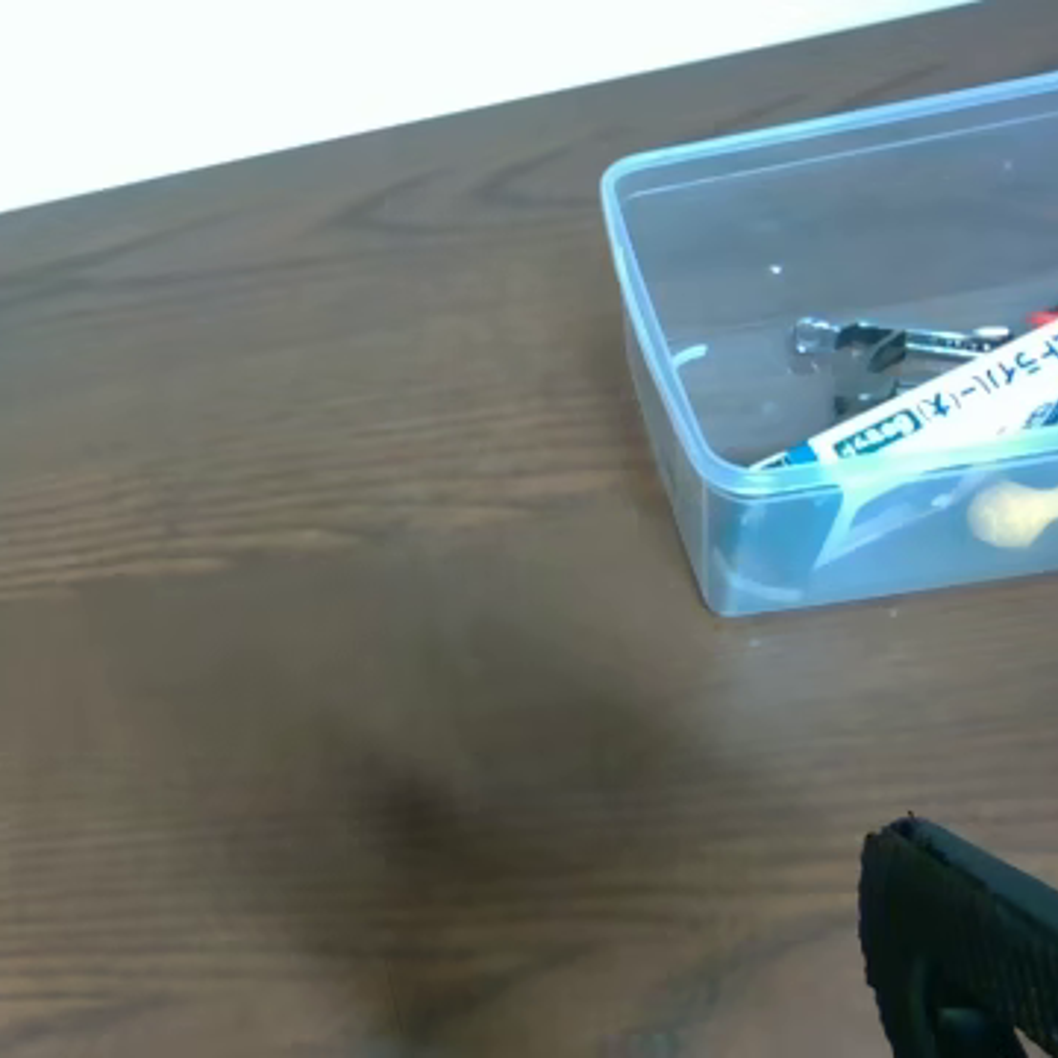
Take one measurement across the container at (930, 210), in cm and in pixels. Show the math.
True size ≈ 19.7 cm
Edge pixels: (960, 92), (1041, 570)
Size in the image = √((1041 − 960)² + (570 − 92)²) = 485 px
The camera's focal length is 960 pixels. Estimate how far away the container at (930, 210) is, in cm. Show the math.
Depth = focal length × true size ÷ size in the image = 960 × 19.7 ÷ 485 = 39.0 cm
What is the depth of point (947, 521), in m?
0.321
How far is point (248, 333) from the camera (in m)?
0.539
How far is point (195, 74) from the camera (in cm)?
61.2
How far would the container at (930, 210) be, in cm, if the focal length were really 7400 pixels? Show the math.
Depth = focal length × true size ÷ size in the image = 7400 × 19.7 ÷ 485 = 300.6 cm
